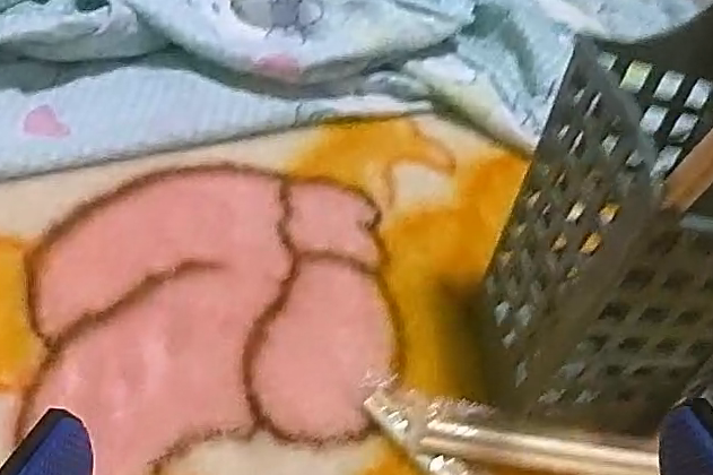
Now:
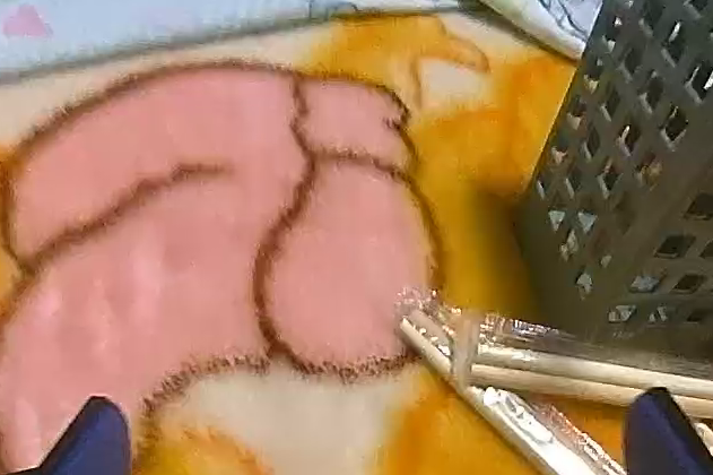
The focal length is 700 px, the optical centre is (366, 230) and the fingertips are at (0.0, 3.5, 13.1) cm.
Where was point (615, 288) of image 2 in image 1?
[545, 376]
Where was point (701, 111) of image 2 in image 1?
[608, 237]
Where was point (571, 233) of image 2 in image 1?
[512, 326]
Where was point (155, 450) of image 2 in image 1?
out of view
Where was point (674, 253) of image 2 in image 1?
[594, 348]
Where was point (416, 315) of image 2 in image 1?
[378, 395]
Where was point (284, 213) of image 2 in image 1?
[269, 305]
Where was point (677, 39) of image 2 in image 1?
[594, 173]
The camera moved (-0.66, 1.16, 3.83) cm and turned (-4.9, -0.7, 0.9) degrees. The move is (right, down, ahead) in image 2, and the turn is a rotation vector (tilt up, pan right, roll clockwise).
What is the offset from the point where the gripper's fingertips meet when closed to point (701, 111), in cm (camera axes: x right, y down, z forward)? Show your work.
Same point in image 1: (608, 237)
Lens distortion: too large to triangulate
Depth ≈ 14.0 cm
Right of the camera ≈ 7.4 cm
Down from the camera ≈ -2.6 cm
From the fingertips = (right, down, depth) − fingertips = (7.4, -2.6, 14.0) − (0.0, 3.5, 13.1) = (7.4, -6.1, 0.9) cm
Is that point where the fingertips would close? no
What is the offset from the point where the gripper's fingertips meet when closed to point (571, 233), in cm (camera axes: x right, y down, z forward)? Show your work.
Same point in image 1: (512, 326)
Lens distortion: small
With the camera's turn undone = (512, 326) rotated by (4.9, 0.7, -0.9) degrees = (521, 263)
Disparity in x = 521 − 571 = -50 px
Pixels from centre = 521 − 366 = 155 px
Depth = (focal length × move right − pixels from centre × move ahead) / disparity = (700 × (-0.66) − 155 × 3.83) / (-50) = (-462 − 593.65) / (-50) = -1055.65 / (-50) = 21.1 cm
Right of the camera ≈ 6.4 cm
Down from the camera ≈ 0.1 cm
From the fingertips = (right, down, depth) − fingertips = (6.4, 0.1, 21.1) − (0.0, 3.5, 13.1) = (6.4, -3.4, 8.0) cm
Is that point where the fingertips would close? no
